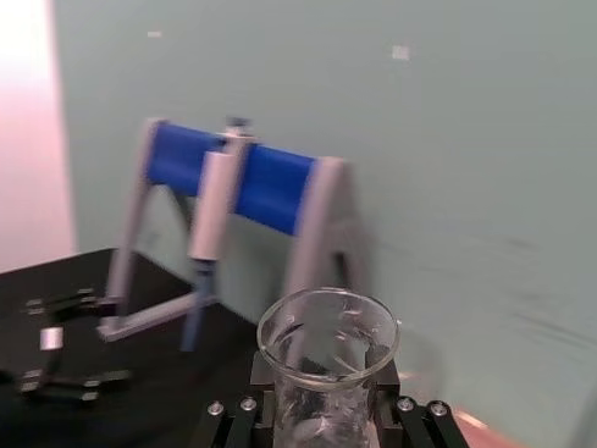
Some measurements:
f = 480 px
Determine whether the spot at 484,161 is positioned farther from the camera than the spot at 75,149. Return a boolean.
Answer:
False
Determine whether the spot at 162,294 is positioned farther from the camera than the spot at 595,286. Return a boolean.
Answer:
True
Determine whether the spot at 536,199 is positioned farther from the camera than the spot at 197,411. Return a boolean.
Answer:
False
